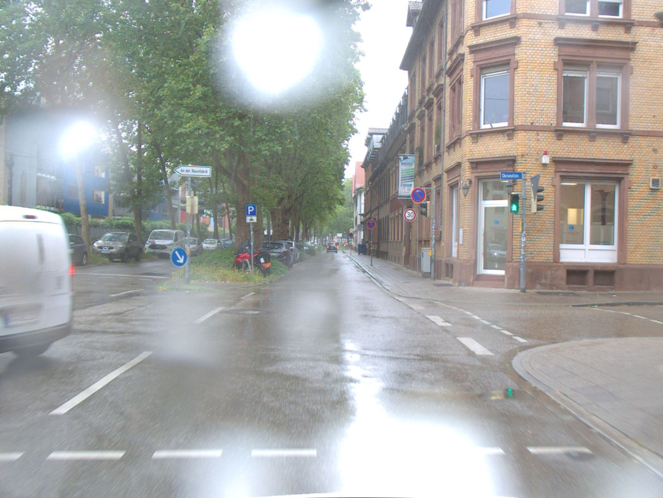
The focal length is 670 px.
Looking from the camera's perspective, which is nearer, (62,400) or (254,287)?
(62,400)

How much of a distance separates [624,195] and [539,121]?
356cm

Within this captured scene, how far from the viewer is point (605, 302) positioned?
1808 cm

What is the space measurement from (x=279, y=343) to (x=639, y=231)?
15641 millimetres

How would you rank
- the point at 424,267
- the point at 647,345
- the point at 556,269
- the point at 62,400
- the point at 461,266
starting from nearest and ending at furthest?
the point at 62,400 < the point at 647,345 < the point at 556,269 < the point at 461,266 < the point at 424,267

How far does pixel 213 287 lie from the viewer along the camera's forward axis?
22.6 metres

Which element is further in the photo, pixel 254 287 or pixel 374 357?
pixel 254 287

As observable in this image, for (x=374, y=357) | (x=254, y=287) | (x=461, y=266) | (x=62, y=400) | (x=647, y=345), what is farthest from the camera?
(x=254, y=287)

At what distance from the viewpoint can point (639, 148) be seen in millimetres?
20999

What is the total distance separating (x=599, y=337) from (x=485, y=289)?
973 cm

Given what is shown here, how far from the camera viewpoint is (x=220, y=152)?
28.3 meters

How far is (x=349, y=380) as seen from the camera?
7.22m

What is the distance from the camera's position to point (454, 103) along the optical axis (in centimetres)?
2502

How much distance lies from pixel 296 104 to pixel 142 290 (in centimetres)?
1234

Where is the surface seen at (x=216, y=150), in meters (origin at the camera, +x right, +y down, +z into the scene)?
(-4.81, -3.95, 28.27)

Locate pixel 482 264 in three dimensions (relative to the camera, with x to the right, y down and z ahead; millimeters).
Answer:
(5024, 487, 22012)

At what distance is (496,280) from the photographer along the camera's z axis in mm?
21485

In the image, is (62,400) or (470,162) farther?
(470,162)

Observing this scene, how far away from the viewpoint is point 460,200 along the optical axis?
75.0 ft

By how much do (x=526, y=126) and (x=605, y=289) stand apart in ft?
18.0

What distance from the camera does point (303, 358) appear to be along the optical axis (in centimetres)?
847

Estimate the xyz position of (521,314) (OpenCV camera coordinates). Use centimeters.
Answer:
(404, 133, 1409)

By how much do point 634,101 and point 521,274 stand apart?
254 inches
